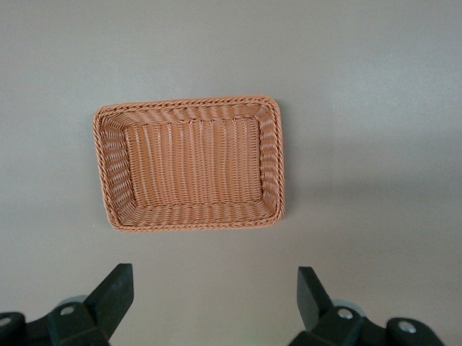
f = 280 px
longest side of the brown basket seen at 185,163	0.344 meters.
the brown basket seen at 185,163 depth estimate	0.581 meters.
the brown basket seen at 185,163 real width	0.244 meters.
